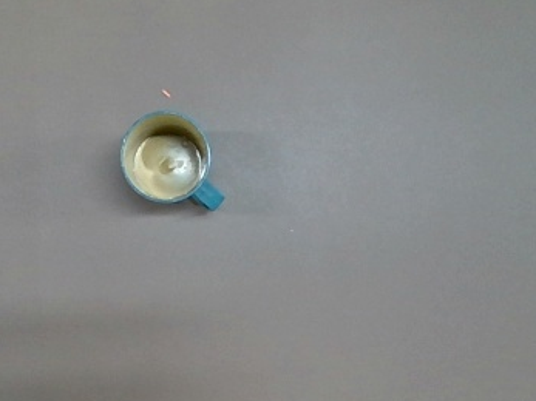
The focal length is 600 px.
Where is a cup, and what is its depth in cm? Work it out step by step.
Pixel: (166, 156)
Opposite edges: (153, 114), (177, 201)
Size in pixels = √((177 - 153)² + (201 - 114)²) = 90 px
Physical size ≈ 9.4 cm
Distance = focal length × physical size / size in pixels = 600 × 9.4 / 90 = 62.7 cm
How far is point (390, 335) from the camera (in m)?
0.65
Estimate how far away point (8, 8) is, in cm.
62.7
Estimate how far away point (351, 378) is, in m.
0.65
